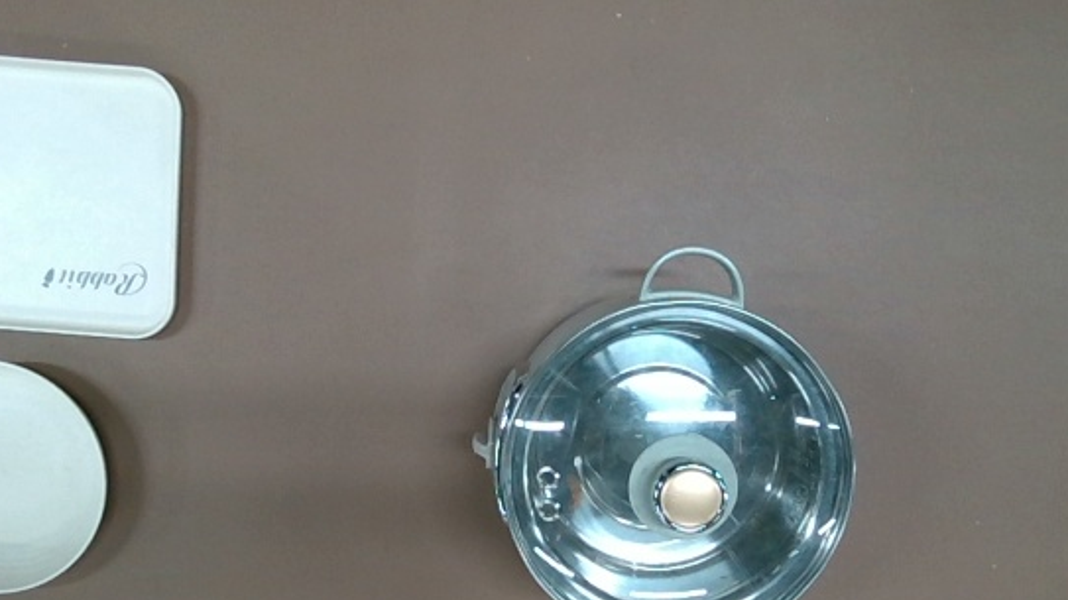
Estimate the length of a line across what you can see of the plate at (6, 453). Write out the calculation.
Actual size ≈ 19.4 cm
Edges: (9, 364), (9, 591)
Size in pixels = 591 − 364 = 227 px
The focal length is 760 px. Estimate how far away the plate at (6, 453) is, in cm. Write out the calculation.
Depth = focal length × actual size / size in pixels = 760 × 19.4 / 227 = 65.0 cm
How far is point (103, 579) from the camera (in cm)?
66.2
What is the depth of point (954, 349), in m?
0.64
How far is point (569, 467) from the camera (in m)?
0.60
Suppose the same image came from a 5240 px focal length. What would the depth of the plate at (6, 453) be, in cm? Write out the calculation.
Depth = focal length × actual size / size in pixels = 5240 × 19.4 / 227 = 447.8 cm
